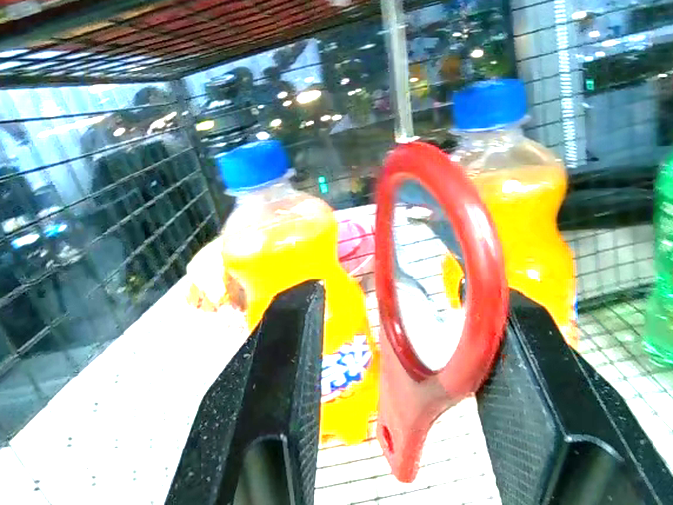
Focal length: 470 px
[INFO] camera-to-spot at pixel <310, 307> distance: 3 in
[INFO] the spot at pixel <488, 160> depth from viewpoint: 8 in
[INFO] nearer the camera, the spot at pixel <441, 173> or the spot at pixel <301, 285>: the spot at pixel <441, 173>
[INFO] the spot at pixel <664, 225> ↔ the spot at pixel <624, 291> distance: 4 in
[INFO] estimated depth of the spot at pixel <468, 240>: 3 in
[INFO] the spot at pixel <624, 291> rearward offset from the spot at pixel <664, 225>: 4 in
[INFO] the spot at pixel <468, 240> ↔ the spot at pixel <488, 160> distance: 6 in
